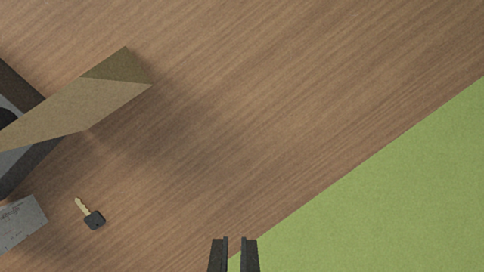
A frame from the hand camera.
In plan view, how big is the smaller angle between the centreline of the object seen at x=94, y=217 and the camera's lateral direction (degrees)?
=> 57 deg
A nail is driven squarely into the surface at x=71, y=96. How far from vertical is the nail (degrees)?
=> 90 deg
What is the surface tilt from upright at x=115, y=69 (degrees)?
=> 0 deg
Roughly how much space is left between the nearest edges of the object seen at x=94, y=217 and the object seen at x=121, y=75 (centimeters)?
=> 8.9 centimetres
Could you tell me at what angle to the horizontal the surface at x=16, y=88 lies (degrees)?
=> 90 deg
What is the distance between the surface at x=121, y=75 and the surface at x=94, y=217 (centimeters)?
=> 20.7 centimetres
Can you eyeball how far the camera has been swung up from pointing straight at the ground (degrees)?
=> 10 deg
